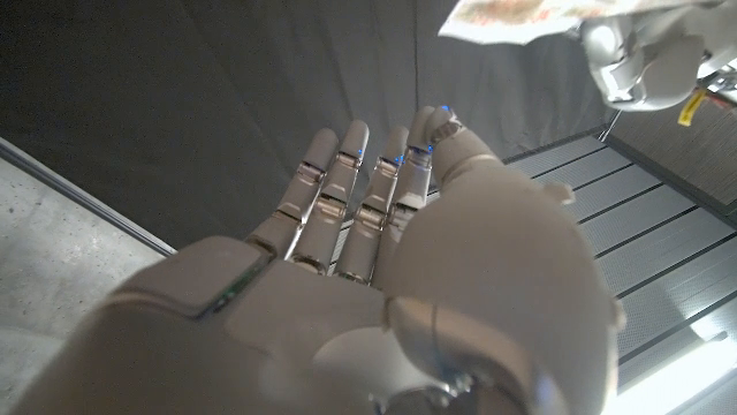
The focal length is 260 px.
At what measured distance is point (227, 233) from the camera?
727mm

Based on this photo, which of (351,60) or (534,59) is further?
(534,59)

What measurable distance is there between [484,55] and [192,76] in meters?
0.606

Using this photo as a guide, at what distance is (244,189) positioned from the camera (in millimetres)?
639

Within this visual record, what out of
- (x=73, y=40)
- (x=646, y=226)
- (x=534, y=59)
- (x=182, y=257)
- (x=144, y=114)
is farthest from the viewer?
(x=646, y=226)

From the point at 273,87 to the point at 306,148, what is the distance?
0.145 m

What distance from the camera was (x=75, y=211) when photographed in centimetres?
59.1

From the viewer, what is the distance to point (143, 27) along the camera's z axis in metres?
0.377

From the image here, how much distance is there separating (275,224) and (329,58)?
478 millimetres

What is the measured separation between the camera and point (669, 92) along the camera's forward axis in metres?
0.170

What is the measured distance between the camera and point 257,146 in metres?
0.566

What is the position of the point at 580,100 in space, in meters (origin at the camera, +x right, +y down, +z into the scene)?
(0.670, -0.345, 0.825)

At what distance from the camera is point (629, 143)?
1.766m

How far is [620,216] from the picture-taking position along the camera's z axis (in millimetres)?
1544

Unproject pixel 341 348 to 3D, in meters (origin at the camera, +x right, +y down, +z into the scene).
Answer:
(-0.007, 0.027, 0.057)

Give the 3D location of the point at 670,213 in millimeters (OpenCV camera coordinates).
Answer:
(1752, -15, 1506)

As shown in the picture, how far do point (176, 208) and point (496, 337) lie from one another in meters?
0.765

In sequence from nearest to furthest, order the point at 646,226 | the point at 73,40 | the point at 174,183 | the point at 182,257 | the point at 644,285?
the point at 182,257, the point at 73,40, the point at 174,183, the point at 644,285, the point at 646,226

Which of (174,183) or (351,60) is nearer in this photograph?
(351,60)

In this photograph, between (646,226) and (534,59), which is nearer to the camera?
(534,59)

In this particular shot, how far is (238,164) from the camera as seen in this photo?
0.583m

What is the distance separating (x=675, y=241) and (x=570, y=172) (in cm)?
61.9

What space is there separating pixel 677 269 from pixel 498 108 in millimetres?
1504
